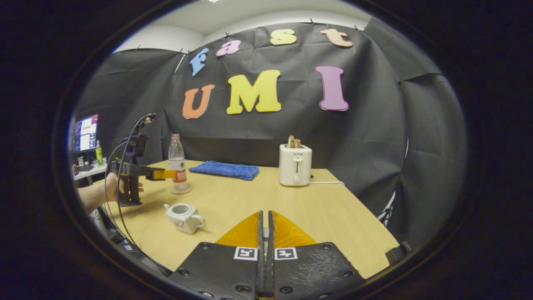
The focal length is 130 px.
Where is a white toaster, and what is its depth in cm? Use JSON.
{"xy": [295, 156], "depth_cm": 46.7}
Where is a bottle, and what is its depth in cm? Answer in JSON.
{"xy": [176, 153], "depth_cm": 36.8}
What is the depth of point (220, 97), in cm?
76.0
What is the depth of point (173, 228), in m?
0.195
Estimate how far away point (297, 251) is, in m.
0.063
